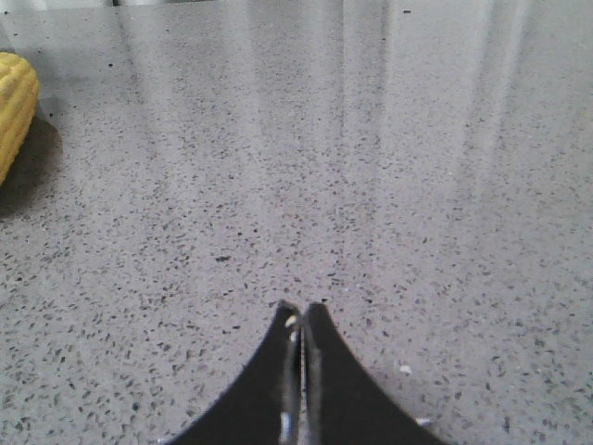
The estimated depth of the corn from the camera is 280 millimetres.
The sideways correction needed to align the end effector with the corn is 169 millimetres left.
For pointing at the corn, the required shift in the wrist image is up.
